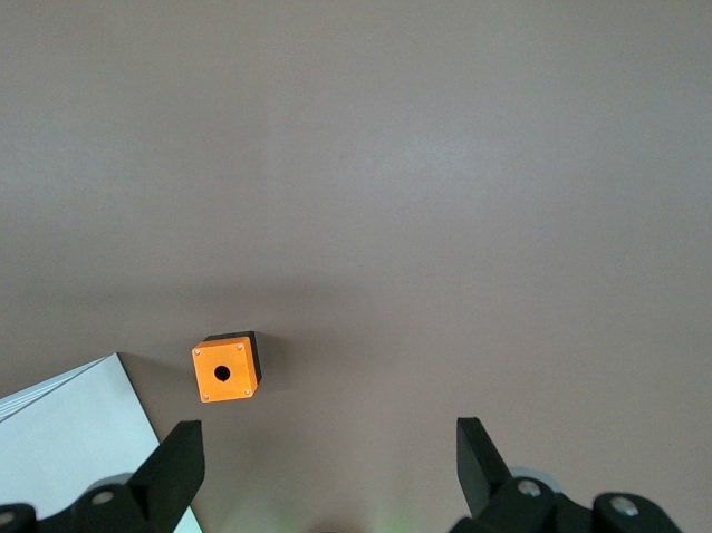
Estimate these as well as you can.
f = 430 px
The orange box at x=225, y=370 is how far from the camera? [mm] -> 591 mm.
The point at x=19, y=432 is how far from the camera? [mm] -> 433 mm.
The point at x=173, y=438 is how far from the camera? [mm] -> 133 mm.
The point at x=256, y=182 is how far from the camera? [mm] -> 613 mm.
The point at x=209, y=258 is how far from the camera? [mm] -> 628 mm.
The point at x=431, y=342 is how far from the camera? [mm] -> 643 mm.
